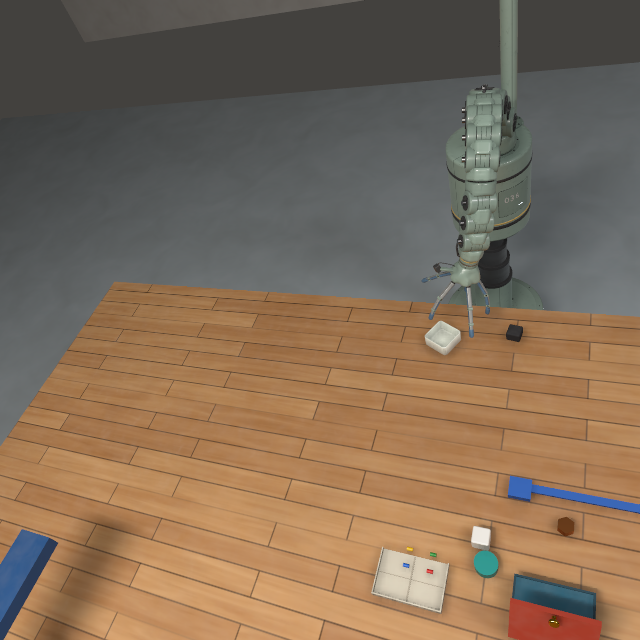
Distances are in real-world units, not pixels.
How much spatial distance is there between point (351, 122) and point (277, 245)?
1425 millimetres

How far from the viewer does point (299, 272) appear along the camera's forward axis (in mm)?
3487

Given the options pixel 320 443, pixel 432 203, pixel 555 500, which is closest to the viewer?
pixel 555 500

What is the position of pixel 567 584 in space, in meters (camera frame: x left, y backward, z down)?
(-0.605, -1.358, 0.646)

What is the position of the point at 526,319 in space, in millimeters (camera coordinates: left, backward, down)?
(-699, -1882, -2)

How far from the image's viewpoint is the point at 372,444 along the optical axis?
1.732 metres

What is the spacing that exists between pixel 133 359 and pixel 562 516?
163.6 centimetres

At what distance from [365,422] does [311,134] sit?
328.0 centimetres

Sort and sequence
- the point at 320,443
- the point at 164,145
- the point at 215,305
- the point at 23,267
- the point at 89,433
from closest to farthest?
the point at 320,443
the point at 89,433
the point at 215,305
the point at 23,267
the point at 164,145

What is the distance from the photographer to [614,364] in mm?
1695

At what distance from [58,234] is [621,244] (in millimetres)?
4056

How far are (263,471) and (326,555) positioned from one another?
343mm

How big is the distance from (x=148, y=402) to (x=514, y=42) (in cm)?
174.9

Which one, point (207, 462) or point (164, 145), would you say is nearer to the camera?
point (207, 462)

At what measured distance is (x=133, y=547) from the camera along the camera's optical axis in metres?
1.718

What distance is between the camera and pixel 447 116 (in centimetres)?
416.7

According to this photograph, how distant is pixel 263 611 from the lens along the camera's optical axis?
1499 millimetres

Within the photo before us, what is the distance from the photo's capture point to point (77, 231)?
447.3 centimetres

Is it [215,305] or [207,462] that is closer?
[207,462]

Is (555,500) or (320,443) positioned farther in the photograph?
(320,443)

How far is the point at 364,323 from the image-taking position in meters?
2.055

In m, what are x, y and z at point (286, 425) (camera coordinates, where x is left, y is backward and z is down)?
(0.112, -1.858, 0.353)

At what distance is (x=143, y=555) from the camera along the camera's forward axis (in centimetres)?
169.2
